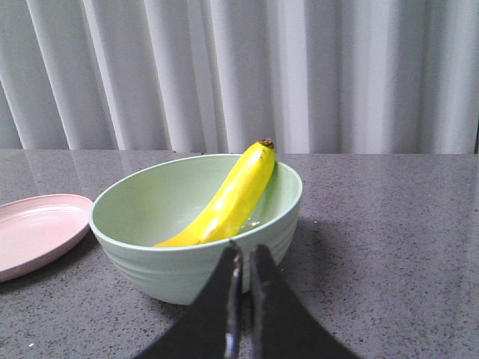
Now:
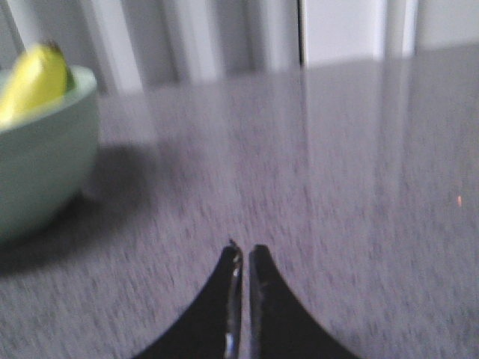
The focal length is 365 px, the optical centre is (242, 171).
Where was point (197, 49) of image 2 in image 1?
[367, 123]
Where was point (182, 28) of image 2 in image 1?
[357, 103]
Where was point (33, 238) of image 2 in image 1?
hidden
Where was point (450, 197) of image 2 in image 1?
out of view
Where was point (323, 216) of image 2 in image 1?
out of view
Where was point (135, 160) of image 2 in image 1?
[308, 235]
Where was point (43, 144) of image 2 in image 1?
[269, 240]
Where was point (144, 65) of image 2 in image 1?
[315, 131]
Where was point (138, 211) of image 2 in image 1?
[315, 293]
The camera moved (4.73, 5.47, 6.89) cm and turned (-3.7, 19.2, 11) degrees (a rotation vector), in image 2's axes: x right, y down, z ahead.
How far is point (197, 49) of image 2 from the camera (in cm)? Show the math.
Match in image 1: (367, 123)
Lens distortion: small
With the camera's turn undone = (367, 123) rotated by (3.7, -19.2, -11) degrees = (228, 91)
Parallax in y = 91 − 49 = 42 px
Pixels from centre = 91 − 171 = -80 px
Depth = (focal length × move down − pixels from centre × move ahead) / parallax = (365 × 5.47 − (-80) × 6.89) / 42 = (1996.55 − (-551.2)) / 42 = 2547.75 / 42 = 60.7 cm
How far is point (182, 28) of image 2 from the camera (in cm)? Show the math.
Match in image 1: (357, 103)
Lens distortion: small
With the camera's turn undone = (357, 103) rotated by (3.7, -19.2, -11) degrees = (216, 73)
Parallax in y = 73 − 28 = 45 px
Pixels from centre = 73 − 171 = -98 px
Depth = (focal length × move down − pixels from centre × move ahead) / parallax = (365 × 5.47 − (-98) × 6.89) / 45 = (1996.55 − (-675.22)) / 45 = 2671.77 / 45 = 59.4 cm
